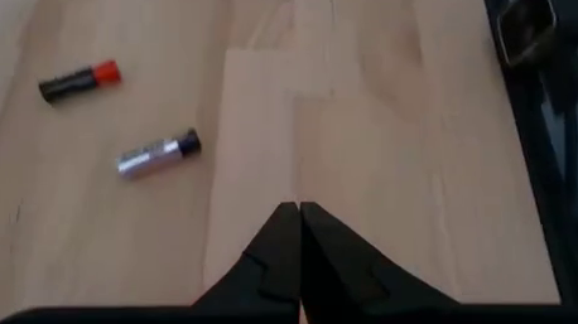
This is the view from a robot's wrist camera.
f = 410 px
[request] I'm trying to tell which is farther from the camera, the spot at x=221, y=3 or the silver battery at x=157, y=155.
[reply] spot at x=221, y=3
